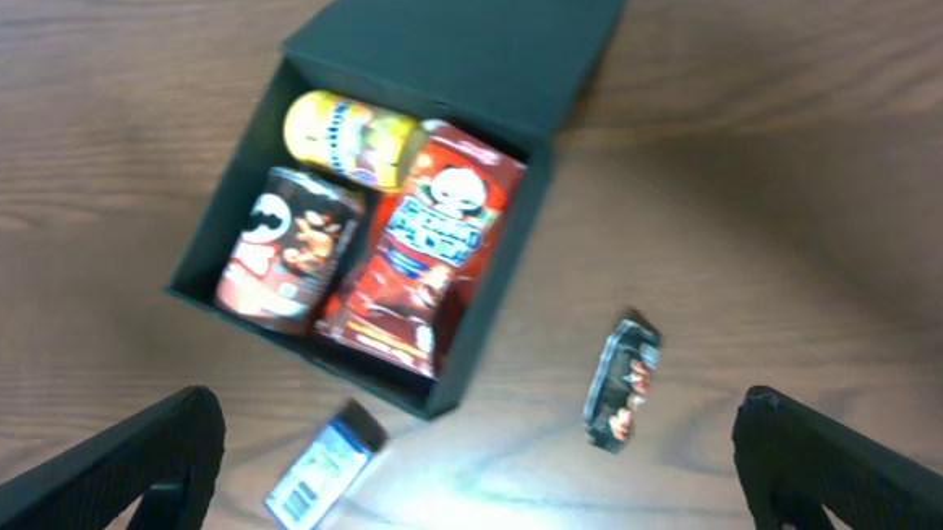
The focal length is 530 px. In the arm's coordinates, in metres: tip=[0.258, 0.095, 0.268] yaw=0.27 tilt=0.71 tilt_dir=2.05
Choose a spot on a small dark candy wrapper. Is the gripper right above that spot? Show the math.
Small dark candy wrapper: pixel (631, 357)
Spot straight below the gripper: (549, 390)
Offset right in the picture ≈ 0.054 m
Offset up in the picture ≈ 0.021 m
Picture right, in the arm's axes = (cos(yaw), sin(yaw)) = (cos(0.27), sin(0.27)) = (0.964, 0.267)
Picture up, in the arm's axes = (-sin(yaw), cos(yaw)) = (-0.267, 0.964)
Move = offset right × picture right + offset up × picture up = 0.054 × (0.964, 0.267) + 0.021 × (-0.267, 0.964) = (0.046, 0.035) m
Goal = tip + move = (0.258, 0.095) + (0.046, 0.035) = (0.304, 0.130) m
Length of the move = √(0.046² + 0.035²) = 0.058 m
Lined up (within 0.02 m)? 0.058 ≥ 0.02, so no
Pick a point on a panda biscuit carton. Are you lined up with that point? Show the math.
Panda biscuit carton: pixel (392, 321)
Spot straight below the gripper: (549, 390)
Offset right in the picture ≈ -0.079 m
Offset up in the picture ≈ 0.037 m
Picture right, in the arm's axes = (cos(yaw), sin(yaw)) = (cos(0.27), sin(0.27)) = (0.964, 0.267)
Picture up, in the arm's axes = (-sin(yaw), cos(yaw)) = (-0.267, 0.964)
Move = offset right × picture right + offset up × picture up = -0.079 × (0.964, 0.267) + 0.037 × (-0.267, 0.964) = (-0.086, 0.015) m
Goal = tip + move = (0.258, 0.095) + (-0.086, 0.015) = (0.172, 0.110) m
Length of the move = √((-0.086)² + 0.015²) = 0.087 m
Lined up (within 0.02 m)? 0.087 ≥ 0.02, so no
